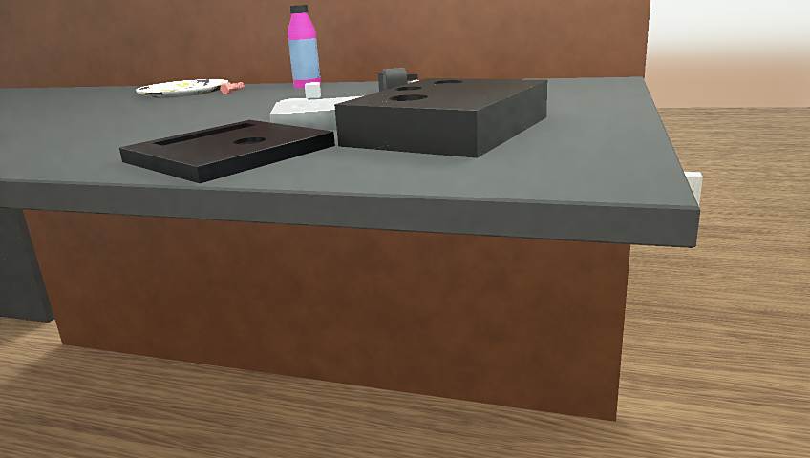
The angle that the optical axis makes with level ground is 21 deg.
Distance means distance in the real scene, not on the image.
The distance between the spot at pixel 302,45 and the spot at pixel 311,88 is 14.4 centimetres.
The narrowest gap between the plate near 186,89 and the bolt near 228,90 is 1.9 centimetres.
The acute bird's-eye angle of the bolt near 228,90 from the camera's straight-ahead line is 27 deg.
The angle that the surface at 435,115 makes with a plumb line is 0 deg.
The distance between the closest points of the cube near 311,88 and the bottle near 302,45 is 10.9 centimetres.
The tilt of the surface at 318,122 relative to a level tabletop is 90 deg.
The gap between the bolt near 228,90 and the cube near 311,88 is 16.8 centimetres.
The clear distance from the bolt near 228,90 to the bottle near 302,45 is 8.8 centimetres.
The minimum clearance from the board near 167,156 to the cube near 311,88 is 25.3 centimetres.
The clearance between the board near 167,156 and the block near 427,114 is 0.5 centimetres.
